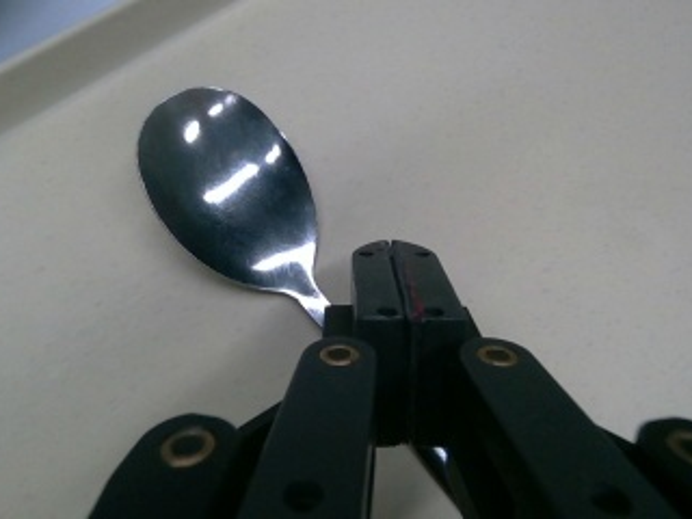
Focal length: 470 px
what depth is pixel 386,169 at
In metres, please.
0.130
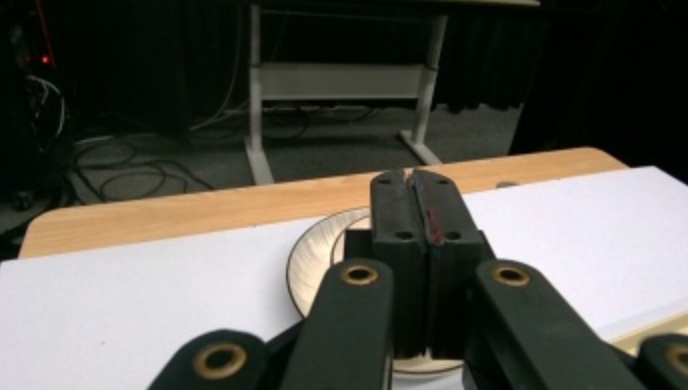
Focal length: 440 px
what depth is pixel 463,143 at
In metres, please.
2.158
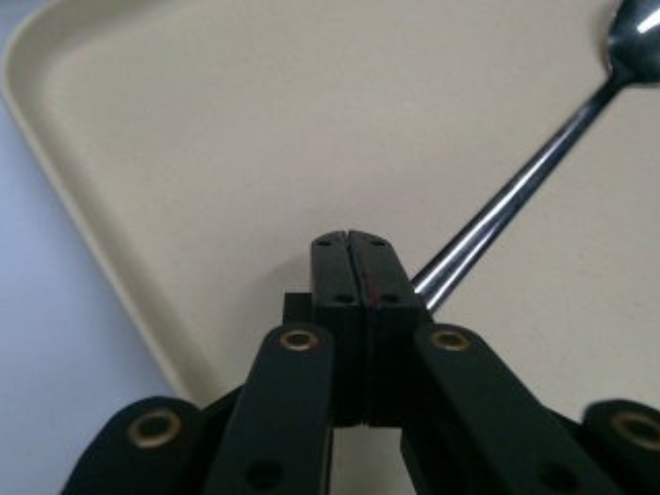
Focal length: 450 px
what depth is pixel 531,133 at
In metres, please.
0.145
